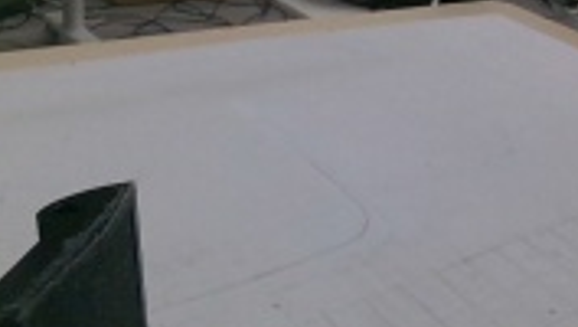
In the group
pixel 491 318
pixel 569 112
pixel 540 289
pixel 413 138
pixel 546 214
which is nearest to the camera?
pixel 491 318

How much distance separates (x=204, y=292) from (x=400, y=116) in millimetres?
205

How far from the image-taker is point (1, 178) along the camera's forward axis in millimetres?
332

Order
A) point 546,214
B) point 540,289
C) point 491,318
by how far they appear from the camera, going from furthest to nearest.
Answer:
1. point 546,214
2. point 540,289
3. point 491,318

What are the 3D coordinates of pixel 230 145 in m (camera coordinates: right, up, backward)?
(-0.031, 0.009, -0.384)

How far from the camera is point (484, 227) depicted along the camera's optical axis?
341 millimetres

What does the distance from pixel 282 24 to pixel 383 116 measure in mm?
187

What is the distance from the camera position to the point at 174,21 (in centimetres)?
236.7

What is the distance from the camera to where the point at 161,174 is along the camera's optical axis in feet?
1.15

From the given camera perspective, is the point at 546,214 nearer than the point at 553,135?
Yes

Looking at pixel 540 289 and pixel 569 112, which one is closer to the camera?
pixel 540 289

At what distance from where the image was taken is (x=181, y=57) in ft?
1.57

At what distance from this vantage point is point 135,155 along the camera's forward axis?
36.5 centimetres

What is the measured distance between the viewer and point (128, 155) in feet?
1.19

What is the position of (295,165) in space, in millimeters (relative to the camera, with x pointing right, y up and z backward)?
(4, -1, -373)

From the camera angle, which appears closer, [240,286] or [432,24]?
[240,286]

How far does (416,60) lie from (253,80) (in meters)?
0.14

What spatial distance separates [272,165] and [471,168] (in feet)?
0.37

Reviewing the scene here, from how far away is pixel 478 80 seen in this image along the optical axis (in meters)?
0.51

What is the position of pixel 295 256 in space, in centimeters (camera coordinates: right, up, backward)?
(0.3, -4.0, -30.5)

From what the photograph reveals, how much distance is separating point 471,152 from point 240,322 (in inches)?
7.85

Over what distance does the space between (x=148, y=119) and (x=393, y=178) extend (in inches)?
5.47

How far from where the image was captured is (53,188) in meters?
0.33
